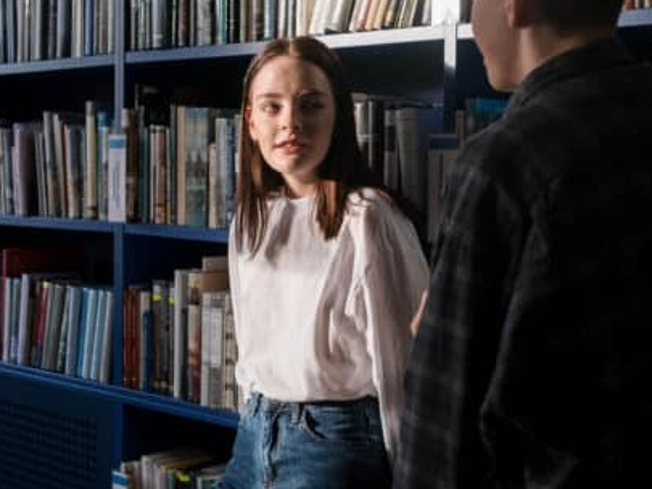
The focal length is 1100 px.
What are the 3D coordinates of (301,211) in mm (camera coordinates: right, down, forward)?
(-42, -58, 1929)

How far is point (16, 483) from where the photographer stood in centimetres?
288

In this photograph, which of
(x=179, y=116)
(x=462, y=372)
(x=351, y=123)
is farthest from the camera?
(x=179, y=116)

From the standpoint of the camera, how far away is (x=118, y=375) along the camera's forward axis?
2.59m

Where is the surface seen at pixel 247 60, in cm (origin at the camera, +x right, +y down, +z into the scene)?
(-18, -41, 248)

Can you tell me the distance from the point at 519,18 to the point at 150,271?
168 cm

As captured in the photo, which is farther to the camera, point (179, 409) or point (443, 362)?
point (179, 409)

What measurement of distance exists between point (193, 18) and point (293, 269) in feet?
2.60

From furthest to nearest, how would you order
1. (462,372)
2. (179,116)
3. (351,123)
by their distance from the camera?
(179,116) > (351,123) > (462,372)

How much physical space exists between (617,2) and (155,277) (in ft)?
5.70

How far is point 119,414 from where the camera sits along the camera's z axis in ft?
8.53

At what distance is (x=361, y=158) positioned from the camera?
6.42 ft

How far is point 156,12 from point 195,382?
84 cm

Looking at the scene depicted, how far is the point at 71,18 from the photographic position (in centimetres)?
274

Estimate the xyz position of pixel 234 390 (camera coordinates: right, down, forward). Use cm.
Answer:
(-19, 31, 232)

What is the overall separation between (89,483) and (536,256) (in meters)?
1.97

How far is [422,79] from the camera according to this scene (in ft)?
8.18

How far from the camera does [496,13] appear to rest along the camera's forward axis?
1118mm

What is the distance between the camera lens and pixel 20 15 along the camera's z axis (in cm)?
285

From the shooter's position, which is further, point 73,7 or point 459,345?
point 73,7

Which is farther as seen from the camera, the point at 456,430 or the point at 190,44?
the point at 190,44

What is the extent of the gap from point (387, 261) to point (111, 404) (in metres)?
1.07

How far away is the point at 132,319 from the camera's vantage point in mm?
2554
